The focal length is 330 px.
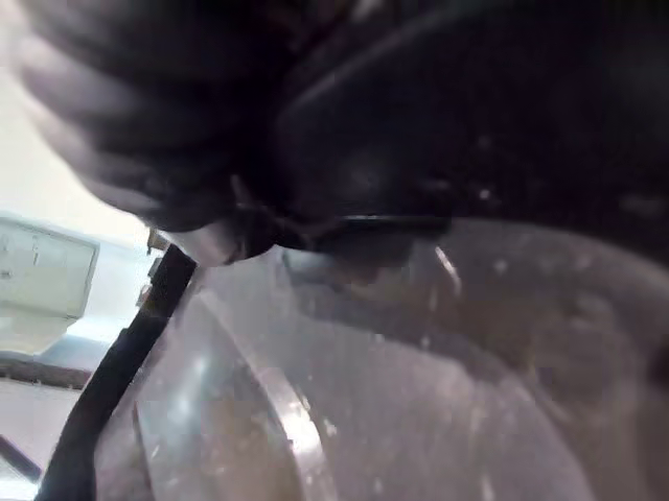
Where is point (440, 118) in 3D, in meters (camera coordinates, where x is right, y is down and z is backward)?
(0.021, -0.026, -0.058)

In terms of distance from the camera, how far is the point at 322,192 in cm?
7.4

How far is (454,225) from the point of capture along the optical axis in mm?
75

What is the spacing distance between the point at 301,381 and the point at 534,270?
6.1 centimetres

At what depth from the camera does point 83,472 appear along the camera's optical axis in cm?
13.1

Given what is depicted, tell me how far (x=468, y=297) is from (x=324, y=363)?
3.9cm

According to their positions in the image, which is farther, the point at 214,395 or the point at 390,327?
the point at 214,395

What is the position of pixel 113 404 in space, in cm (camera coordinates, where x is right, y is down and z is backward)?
(-8.4, 5.7, -13.6)

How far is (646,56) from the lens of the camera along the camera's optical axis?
0.047 meters

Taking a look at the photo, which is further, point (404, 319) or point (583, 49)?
point (404, 319)

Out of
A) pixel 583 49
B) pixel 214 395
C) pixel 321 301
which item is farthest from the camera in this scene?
pixel 214 395

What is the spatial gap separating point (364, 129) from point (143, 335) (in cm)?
15.2

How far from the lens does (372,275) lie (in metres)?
0.084

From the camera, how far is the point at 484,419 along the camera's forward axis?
0.211 feet

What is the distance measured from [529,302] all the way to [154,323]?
0.533ft

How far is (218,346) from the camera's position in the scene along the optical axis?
0.124 meters

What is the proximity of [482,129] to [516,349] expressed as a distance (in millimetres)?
42

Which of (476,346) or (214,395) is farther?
(214,395)

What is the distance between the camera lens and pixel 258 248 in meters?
0.090

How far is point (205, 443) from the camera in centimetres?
10.8

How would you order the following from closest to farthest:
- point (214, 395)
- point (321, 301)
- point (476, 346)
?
1. point (476, 346)
2. point (321, 301)
3. point (214, 395)

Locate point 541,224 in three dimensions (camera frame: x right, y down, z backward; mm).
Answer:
(45, -8, -66)

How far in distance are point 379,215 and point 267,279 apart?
0.049 meters
